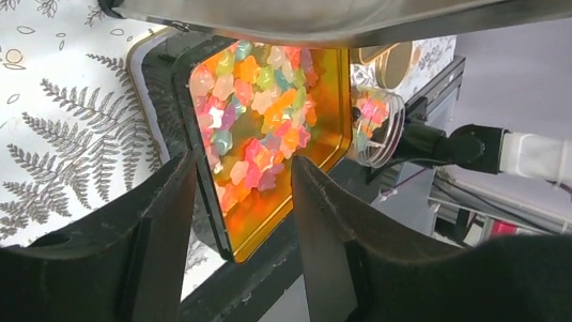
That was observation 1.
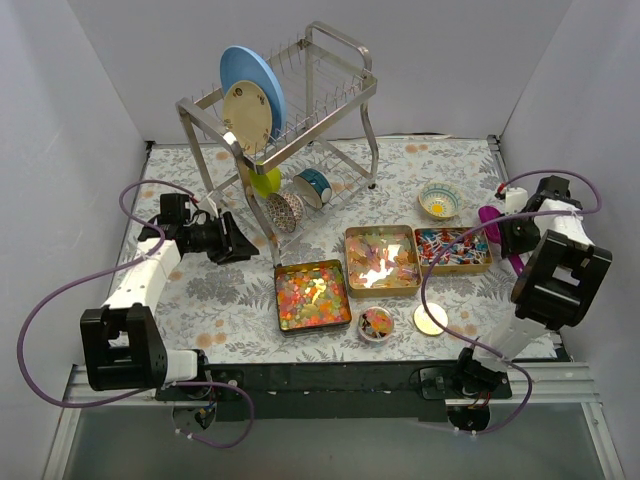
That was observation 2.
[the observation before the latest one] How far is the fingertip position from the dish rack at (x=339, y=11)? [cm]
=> 6.1 centimetres
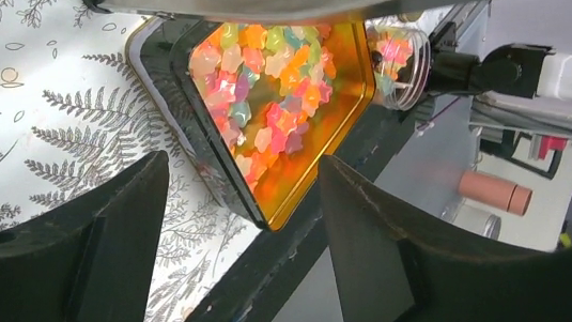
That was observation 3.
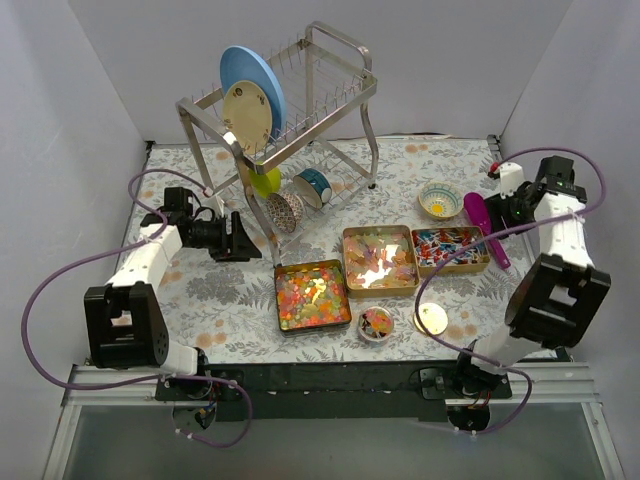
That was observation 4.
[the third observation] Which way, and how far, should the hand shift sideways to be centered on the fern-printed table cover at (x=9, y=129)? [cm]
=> Left 11.7 centimetres
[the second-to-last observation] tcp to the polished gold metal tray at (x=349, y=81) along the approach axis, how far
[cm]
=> 19.3 centimetres
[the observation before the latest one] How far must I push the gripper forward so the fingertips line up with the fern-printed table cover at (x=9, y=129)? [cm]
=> 4.4 centimetres
